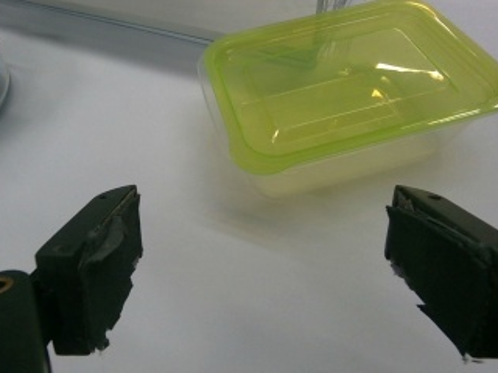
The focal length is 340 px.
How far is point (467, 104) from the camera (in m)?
0.172
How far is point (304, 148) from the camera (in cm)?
16.4
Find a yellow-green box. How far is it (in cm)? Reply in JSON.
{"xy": [349, 100], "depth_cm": 23.5}
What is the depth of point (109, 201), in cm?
8.7
